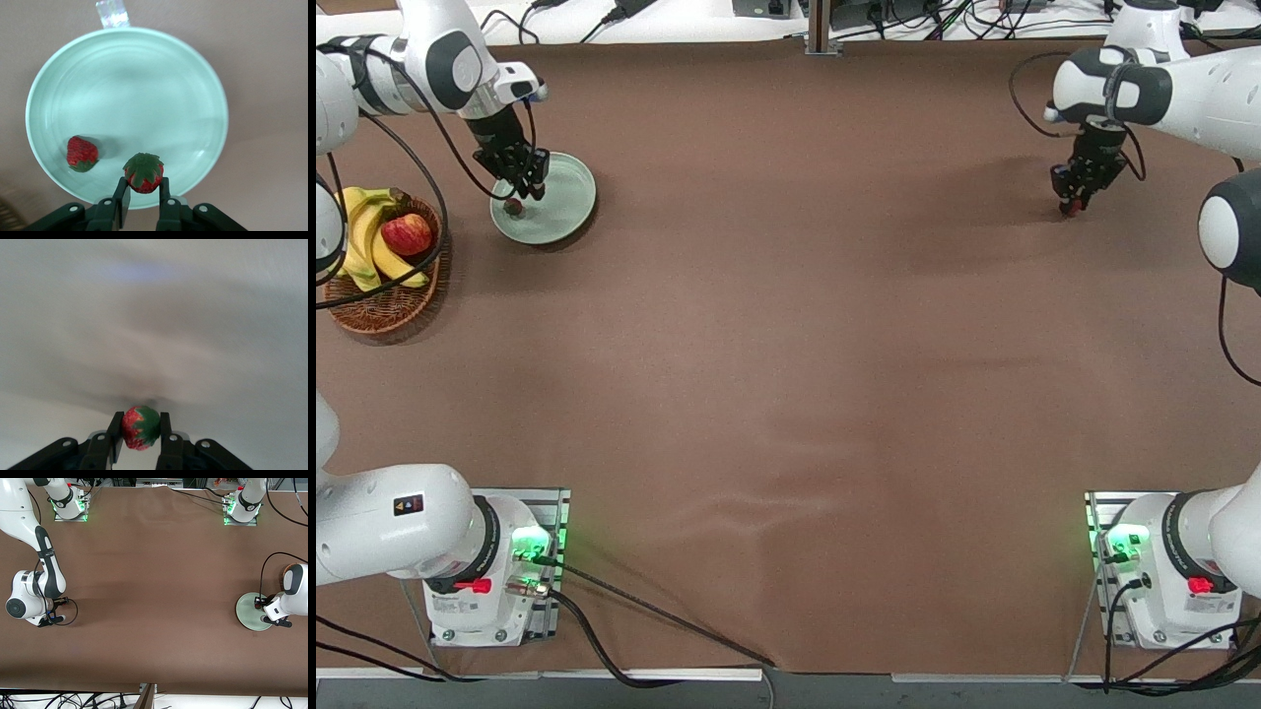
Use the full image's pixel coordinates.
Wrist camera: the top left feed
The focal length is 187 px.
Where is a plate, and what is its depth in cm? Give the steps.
Position in the image: (145, 86)
Edges: (25, 122), (227, 105)
Apparent size = √((227 - 25)² + (122 - 105)²) = 203 px
Actual size ≈ 19.3 cm
Depth = focal length · actual size / apparent size = 187 · 19.3 / 203 = 17.8 cm
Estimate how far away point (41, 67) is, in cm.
18.0
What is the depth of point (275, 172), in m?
0.26
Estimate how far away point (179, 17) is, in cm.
17.8
